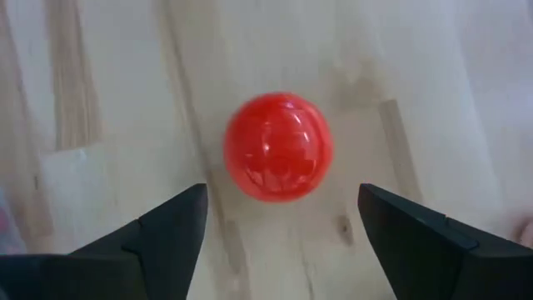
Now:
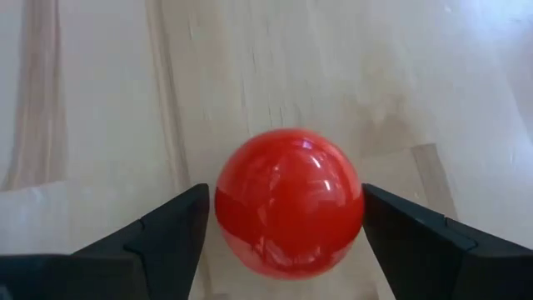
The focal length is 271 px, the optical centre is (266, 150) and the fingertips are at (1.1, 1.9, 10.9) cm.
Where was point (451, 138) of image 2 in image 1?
[409, 95]
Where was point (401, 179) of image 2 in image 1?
[369, 129]
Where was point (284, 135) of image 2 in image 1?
[272, 98]
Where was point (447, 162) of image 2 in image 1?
[405, 115]
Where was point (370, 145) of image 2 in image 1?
[345, 102]
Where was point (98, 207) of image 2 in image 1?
[131, 161]
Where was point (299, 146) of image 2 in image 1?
[284, 106]
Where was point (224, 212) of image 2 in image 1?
[231, 159]
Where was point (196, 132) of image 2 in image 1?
[204, 99]
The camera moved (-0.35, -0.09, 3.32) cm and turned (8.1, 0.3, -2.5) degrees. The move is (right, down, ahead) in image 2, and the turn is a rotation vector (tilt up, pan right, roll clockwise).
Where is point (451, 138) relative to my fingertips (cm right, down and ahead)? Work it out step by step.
In image 1: (409, 95)
Lens distortion: small
Without the rotation = (409, 95) rotated by (-8.1, -0.3, 2.5) degrees = (406, 140)
Disparity in x = 406 − 451 = -45 px
Pixels from centre = 406 − 266 = 140 px
Depth = (focal length × move right − pixels from centre × move ahead) / disparity = (271 × (-0.35) − 140 × 3.32) / (-45) = (-94.85 − 464.8) / (-45) = -559.65 / (-45) = 12.4 cm
Right of the camera = (x − centre x) × depth / focal length = (451 − 266) × 12.4 / 271 = 8.5 cm
Down from the camera = (y − centre y) × depth / focal length = (138 − 150) × 12.4 / 271 = -0.5 cm
Offset = (right, down, depth) − fingertips = (8.5, -0.5, 12.4) − (1.1, 1.9, 10.9) = (7.4, -2.4, 1.5) cm
Would the fingertips close on that exact spot? no
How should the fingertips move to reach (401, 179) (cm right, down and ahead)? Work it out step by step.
In image 1: (369, 129)
Lens distortion: small
Without the rotation = (369, 129) rotated by (-8.1, -0.3, 2.5) degrees = (367, 172)
Disparity in x = 367 − 401 = -34 px
Pixels from centre = 367 − 266 = 101 px
Depth = (focal length × move right − pixels from centre × move ahead) / disparity = (271 × (-0.35) − 101 × 3.32) / (-34) = (-94.85 − 335.32) / (-34) = -430.17 / (-34) = 12.7 cm
Right of the camera = (x − centre x) × depth / focal length = (401 − 266) × 12.7 / 271 = 6.3 cm
Down from the camera = (y − centre y) × depth / focal length = (179 − 150) × 12.7 / 271 = 1.4 cm
Offset = (right, down, depth) − fingertips = (6.3, 1.4, 12.7) − (1.1, 1.9, 10.9) = (5.2, -0.5, 1.8) cm
Would the fingertips close on that exact spot? no
